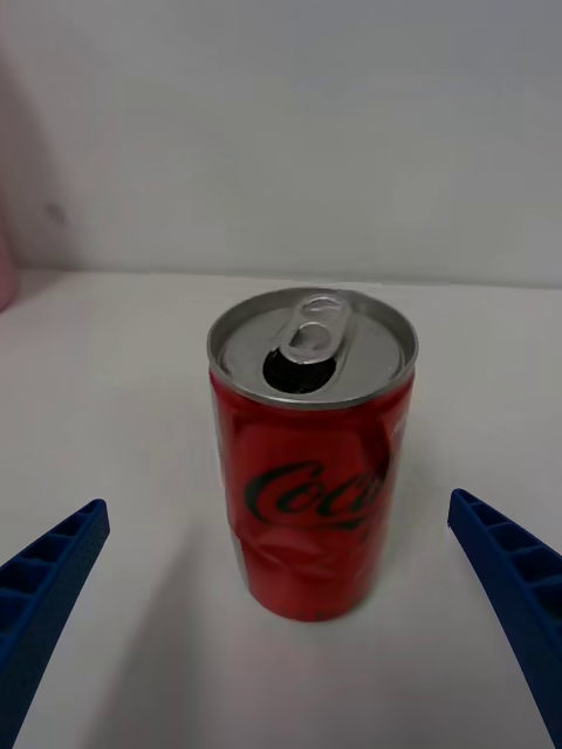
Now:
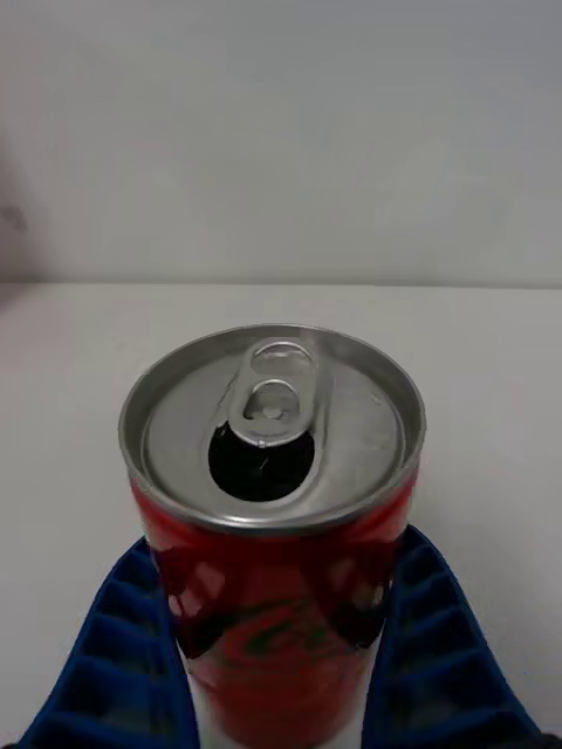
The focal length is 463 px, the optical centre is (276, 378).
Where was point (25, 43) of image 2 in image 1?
[75, 66]
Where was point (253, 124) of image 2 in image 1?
[265, 136]
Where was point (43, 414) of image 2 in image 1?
[76, 374]
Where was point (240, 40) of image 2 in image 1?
[256, 66]
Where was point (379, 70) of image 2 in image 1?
[374, 93]
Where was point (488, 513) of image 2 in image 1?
[442, 459]
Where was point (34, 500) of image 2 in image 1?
[69, 436]
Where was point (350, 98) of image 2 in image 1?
[348, 116]
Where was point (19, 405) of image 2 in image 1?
[56, 366]
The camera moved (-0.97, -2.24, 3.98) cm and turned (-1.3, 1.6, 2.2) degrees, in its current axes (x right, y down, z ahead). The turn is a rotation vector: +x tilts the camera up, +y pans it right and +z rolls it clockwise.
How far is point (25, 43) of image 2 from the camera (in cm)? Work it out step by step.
Match in image 1: (75, 66)
Lens distortion: too large to triangulate
Depth by eye ≈ 25.9 cm
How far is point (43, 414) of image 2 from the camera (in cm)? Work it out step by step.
Match in image 1: (76, 374)
Lens distortion: small
With the camera's turn undone = (76, 374) rotated by (1.3, -1.6, -2.2) degrees = (60, 371)
Shift in y = 371 - 414 = -43 px
Pixels from centre = 371 - 378 = -7 px
Depth = (focal length · move down - pixels from centre · move ahead) / shift = (463 · (-2.24) - (-7) · 3.98) / (-43) = (-1037.12 - (-27.86)) / (-43) = -1009.26 / (-43) = 23.5 cm
